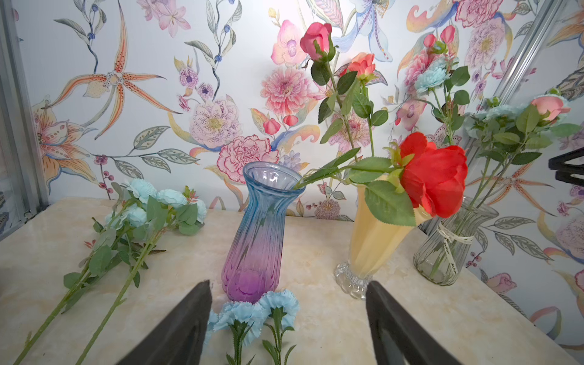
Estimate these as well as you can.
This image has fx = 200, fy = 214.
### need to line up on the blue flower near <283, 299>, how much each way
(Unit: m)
0.010 m left, 0.216 m down

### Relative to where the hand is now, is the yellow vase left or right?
right

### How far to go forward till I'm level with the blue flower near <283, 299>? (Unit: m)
0.143 m

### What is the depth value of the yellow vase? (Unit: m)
0.378 m

